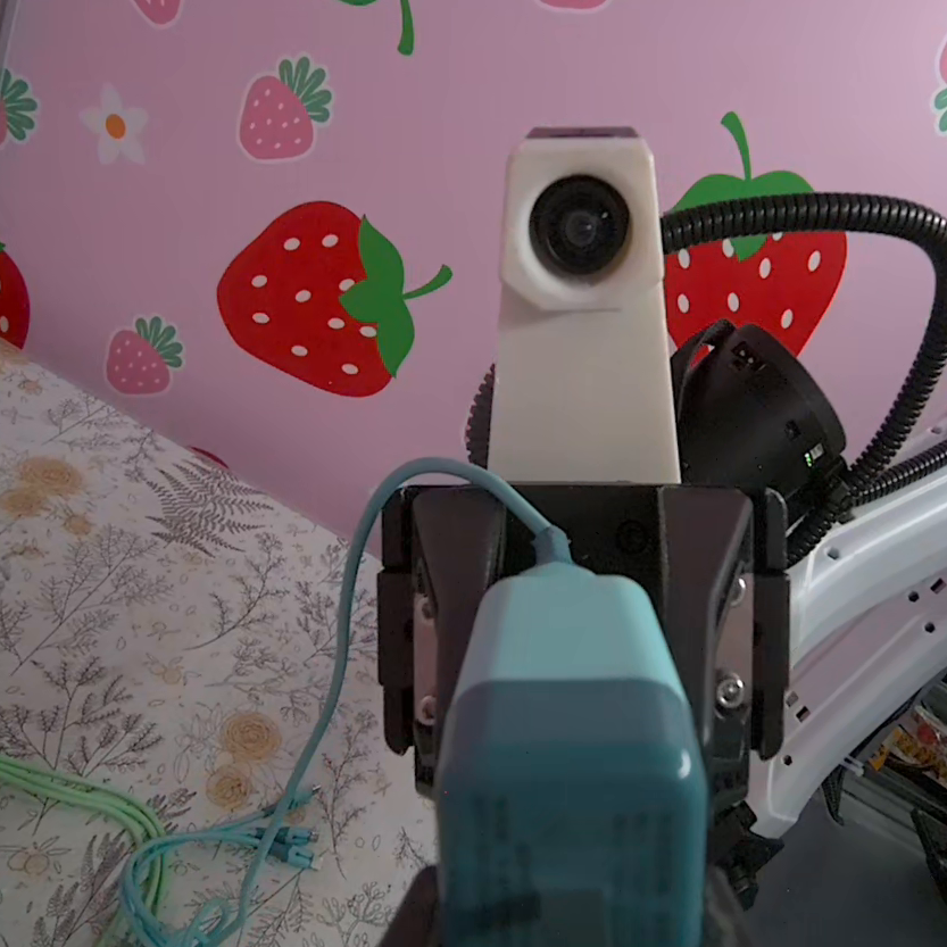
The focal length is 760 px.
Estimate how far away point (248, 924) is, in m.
0.42
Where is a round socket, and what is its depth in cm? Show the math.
Pixel: (576, 221)
Edges: (530, 226), (630, 226)
Size in pixels = 630 - 530 = 100 px
Physical size: about 2.2 cm
Distance = focal length * physical size / size in pixels = 760 * 2.2 / 100 = 16.7 cm
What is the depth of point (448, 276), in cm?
69.5
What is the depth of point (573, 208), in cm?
16.3
